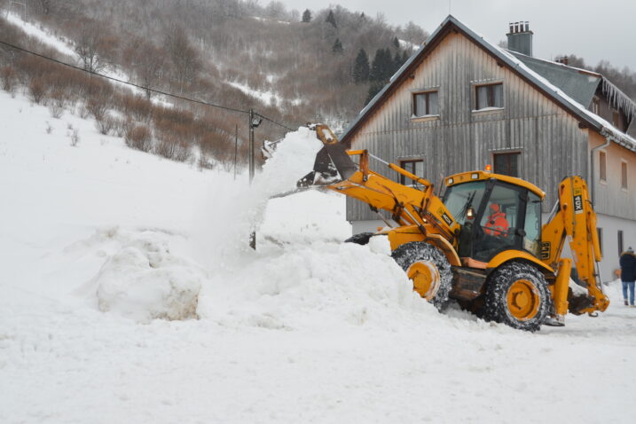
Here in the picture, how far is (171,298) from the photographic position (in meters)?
5.94

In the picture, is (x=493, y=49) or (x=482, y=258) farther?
(x=493, y=49)

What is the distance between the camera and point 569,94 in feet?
61.7

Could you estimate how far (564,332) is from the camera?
8.78 metres

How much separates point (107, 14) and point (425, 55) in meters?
54.3

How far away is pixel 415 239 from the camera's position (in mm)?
9031

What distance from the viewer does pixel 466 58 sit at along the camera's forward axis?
19.0m

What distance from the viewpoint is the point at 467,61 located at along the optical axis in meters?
19.0

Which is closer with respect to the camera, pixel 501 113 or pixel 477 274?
pixel 477 274

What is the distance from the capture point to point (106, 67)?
38500 mm

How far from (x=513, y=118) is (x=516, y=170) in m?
1.67

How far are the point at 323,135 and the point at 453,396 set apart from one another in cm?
491

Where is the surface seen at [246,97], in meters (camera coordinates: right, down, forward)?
(-6.18, -9.88, 49.09)

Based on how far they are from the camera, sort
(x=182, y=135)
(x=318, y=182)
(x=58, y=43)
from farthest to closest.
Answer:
(x=58, y=43), (x=182, y=135), (x=318, y=182)

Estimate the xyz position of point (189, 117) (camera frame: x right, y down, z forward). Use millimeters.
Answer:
(-7296, -5359, 32375)

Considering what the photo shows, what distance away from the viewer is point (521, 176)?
18.0m

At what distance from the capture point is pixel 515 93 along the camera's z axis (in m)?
18.2

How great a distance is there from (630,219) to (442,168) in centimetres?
760

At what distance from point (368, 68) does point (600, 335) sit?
63417 millimetres

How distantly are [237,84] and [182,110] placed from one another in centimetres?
2471

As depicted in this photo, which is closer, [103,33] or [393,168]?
[393,168]

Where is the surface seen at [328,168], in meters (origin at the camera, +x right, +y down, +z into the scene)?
(0.15, -0.63, 8.30)

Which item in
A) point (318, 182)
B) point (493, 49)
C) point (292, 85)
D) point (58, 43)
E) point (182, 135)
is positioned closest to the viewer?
point (318, 182)
